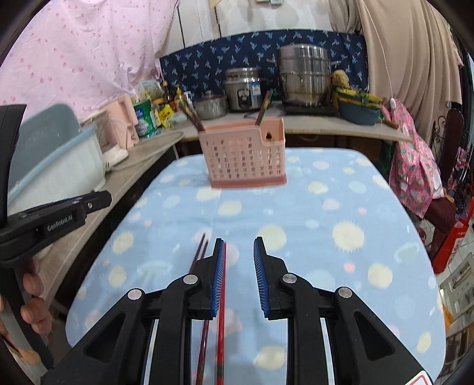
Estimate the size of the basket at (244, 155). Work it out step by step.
True span ≈ 17.9 cm
Opposite edges: (204, 156), (284, 151)
Apparent span = √((284 − 204)² + (156 − 151)²) = 80 px
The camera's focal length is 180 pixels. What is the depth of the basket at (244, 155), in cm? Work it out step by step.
Depth = focal length × true span / apparent span = 180 × 17.9 / 80 = 40.3 cm
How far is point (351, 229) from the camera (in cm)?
28.1
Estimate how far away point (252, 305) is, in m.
0.218
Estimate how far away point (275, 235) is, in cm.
30.8
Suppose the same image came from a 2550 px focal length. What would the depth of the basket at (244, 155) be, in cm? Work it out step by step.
Depth = focal length × true span / apparent span = 2550 × 17.9 / 80 = 570.6 cm
